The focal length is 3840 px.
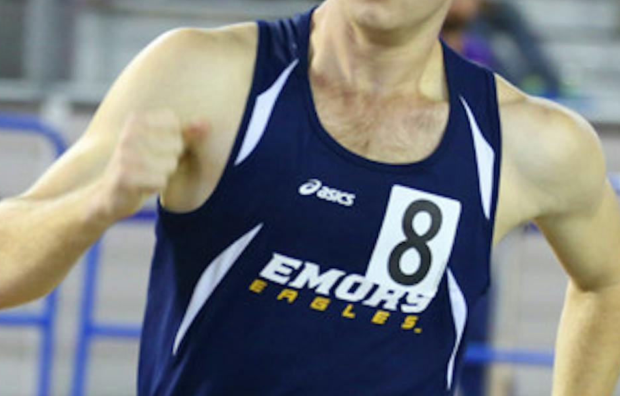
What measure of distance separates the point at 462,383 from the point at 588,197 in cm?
866

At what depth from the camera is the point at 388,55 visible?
700cm

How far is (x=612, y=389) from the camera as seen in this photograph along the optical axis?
7.72 metres

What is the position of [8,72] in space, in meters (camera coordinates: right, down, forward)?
(-1.53, -0.64, 19.50)

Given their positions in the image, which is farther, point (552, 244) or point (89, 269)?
point (89, 269)

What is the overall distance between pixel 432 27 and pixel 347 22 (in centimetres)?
24

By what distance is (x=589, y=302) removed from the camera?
7.63 meters

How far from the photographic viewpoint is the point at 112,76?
19904 millimetres

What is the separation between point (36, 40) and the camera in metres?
19.4

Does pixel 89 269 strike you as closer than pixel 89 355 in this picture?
Yes

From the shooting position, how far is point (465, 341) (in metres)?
7.27

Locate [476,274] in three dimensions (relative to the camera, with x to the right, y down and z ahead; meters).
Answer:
(0.30, 0.14, 6.91)

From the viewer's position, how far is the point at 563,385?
7.60m

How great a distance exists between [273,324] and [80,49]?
1310 cm

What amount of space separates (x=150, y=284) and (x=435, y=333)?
1.72 feet

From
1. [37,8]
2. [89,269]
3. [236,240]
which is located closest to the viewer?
[236,240]

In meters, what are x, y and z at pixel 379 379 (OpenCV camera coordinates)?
(0.12, 0.32, 6.73)

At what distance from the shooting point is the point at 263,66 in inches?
265

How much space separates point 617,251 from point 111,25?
12.2 meters

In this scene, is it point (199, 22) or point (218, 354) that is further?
point (199, 22)

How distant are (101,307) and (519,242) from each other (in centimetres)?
540

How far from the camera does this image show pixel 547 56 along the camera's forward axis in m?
20.8

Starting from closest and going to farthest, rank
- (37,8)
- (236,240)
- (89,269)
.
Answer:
(236,240) < (89,269) < (37,8)
